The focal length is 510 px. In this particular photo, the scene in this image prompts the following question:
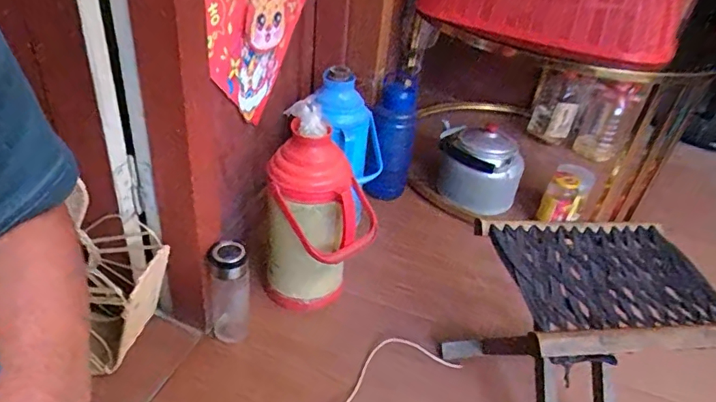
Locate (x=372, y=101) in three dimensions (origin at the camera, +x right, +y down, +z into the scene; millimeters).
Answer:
(36, -244, 1251)

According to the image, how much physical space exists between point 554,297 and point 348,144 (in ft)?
1.781

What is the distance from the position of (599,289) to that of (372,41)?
0.750 m

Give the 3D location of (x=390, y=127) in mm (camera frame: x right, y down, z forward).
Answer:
(80, -183, 1258)

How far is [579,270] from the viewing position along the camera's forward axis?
729 millimetres

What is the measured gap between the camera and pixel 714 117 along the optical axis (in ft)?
6.056

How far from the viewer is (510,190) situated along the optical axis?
1287 mm

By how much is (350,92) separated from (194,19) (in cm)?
44.9

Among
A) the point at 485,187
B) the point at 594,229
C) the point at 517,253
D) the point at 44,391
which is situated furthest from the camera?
the point at 485,187

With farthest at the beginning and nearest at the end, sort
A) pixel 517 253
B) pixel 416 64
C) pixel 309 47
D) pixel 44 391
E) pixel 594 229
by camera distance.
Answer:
pixel 416 64
pixel 309 47
pixel 594 229
pixel 517 253
pixel 44 391

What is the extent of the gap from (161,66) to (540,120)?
4.524 feet

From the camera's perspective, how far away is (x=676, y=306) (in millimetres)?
686

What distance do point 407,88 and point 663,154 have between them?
29.28 inches

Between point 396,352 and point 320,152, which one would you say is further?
point 396,352

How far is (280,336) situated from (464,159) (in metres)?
0.653

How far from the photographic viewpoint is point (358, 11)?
1146 mm

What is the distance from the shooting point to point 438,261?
1.178m

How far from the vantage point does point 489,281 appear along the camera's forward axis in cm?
110.9

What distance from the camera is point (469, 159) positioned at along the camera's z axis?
128.8 cm

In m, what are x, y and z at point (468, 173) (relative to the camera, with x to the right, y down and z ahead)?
(0.284, -0.071, 1.309)

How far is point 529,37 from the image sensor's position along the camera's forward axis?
106.7cm

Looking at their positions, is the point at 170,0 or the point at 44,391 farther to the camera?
the point at 170,0

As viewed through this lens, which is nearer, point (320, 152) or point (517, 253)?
point (517, 253)
